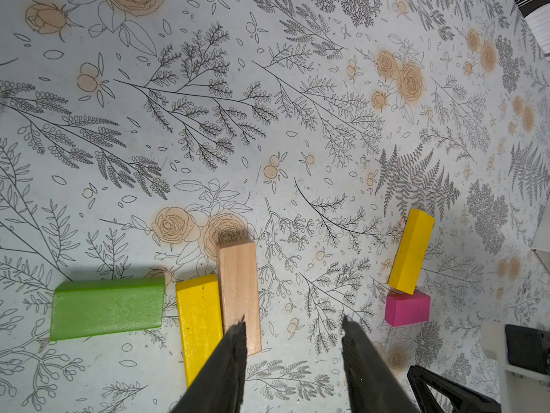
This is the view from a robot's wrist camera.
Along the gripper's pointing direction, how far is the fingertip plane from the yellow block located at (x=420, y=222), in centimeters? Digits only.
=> 18.4
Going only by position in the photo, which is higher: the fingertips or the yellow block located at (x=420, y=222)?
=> The yellow block located at (x=420, y=222)
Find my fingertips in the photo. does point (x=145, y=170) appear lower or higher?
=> Higher
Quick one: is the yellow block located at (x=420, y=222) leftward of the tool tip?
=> No
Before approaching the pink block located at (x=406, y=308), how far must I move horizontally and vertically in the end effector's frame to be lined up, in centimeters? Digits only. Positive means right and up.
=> [13.6, -15.7]
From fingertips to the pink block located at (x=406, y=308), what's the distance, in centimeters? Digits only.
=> 25.1
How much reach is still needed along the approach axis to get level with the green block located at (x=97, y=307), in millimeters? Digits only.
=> 51
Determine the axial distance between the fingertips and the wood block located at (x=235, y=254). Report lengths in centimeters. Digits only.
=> 9.5
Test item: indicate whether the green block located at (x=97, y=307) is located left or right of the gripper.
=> left
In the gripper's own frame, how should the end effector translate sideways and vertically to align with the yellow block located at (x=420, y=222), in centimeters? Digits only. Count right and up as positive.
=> [15.4, -7.4]
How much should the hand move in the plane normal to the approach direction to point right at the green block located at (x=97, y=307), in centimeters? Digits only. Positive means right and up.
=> [-12.5, -4.7]
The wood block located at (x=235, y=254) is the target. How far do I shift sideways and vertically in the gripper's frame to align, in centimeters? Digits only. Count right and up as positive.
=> [-4.3, -4.4]
